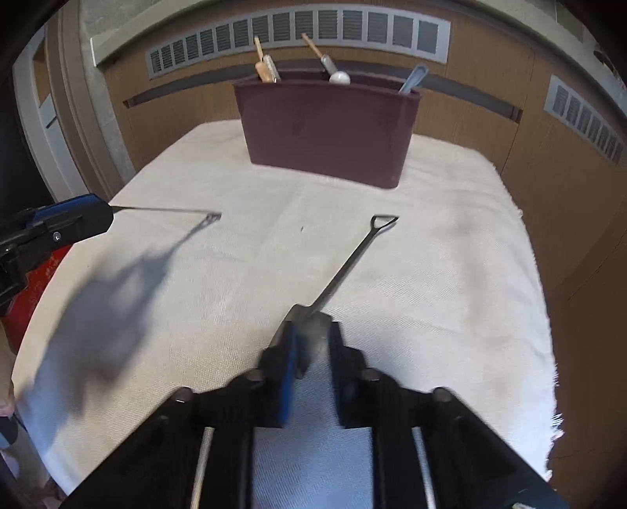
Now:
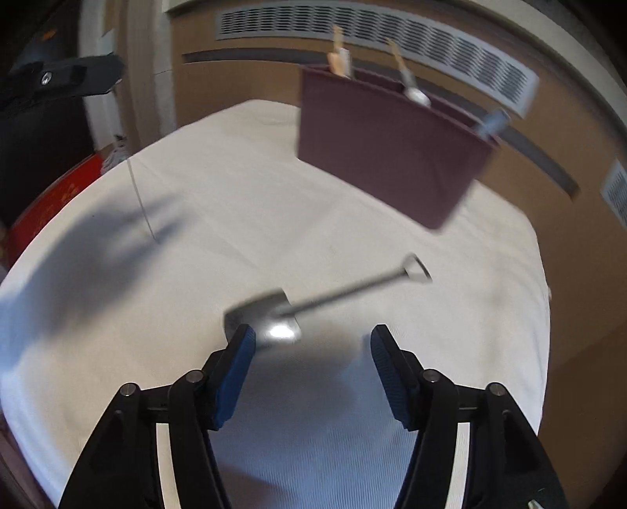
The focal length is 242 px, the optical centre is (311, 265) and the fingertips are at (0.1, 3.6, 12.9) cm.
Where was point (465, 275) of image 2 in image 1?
[429, 217]
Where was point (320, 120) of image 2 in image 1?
[262, 125]
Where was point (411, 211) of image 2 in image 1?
[365, 178]
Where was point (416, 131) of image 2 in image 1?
[346, 108]
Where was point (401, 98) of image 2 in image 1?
[326, 84]
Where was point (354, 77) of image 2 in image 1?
[280, 79]
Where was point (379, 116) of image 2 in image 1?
[311, 106]
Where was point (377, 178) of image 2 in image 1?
[326, 159]
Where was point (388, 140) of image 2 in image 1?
[325, 124]
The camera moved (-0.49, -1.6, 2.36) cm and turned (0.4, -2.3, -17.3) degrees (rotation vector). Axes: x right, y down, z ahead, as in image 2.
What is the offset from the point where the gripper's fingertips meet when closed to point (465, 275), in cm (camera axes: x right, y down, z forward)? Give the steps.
In image 1: (429, 217)
Lens distortion: too large to triangulate
Depth ≈ 17.6 cm
Right of the camera ≈ 13.1 cm
Down from the camera ≈ 0.8 cm
From the fingertips = (right, down, depth) − fingertips = (13.1, 0.8, 17.6) − (0.1, 3.6, 12.9) = (13.0, -2.8, 4.7) cm
If I closed now, would that point be between the fingertips? no
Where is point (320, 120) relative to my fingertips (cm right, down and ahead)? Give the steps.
In image 1: (262, 125)
Lens distortion: too large to triangulate
Depth ≈ 19.8 cm
Right of the camera ≈ 0.8 cm
Down from the camera ≈ -13.6 cm
From the fingertips = (right, down, depth) − fingertips = (0.8, -13.6, 19.8) − (0.1, 3.6, 12.9) = (0.7, -17.2, 6.9) cm
If I closed now, would that point be between the fingertips? no
